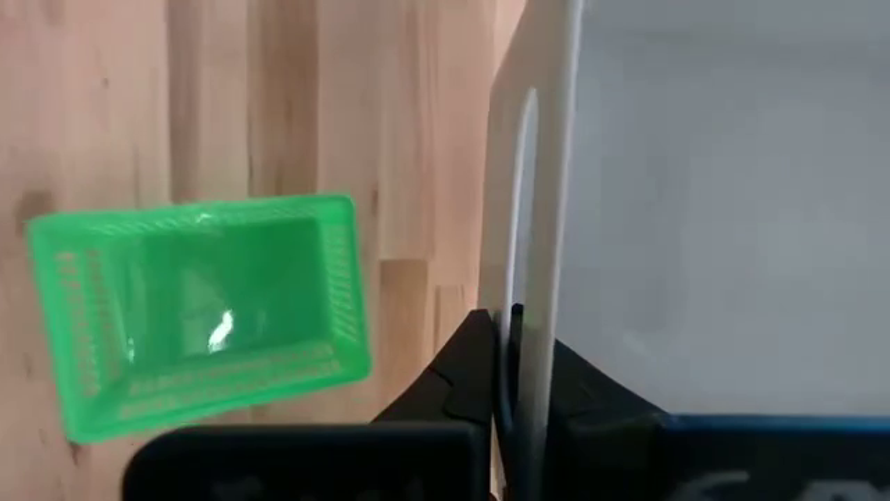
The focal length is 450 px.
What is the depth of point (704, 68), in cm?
16.8
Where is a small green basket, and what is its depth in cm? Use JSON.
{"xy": [202, 297], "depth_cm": 28.8}
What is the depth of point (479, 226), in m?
0.367
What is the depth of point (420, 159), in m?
0.343
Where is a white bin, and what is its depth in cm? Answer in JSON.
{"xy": [702, 127], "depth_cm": 17.0}
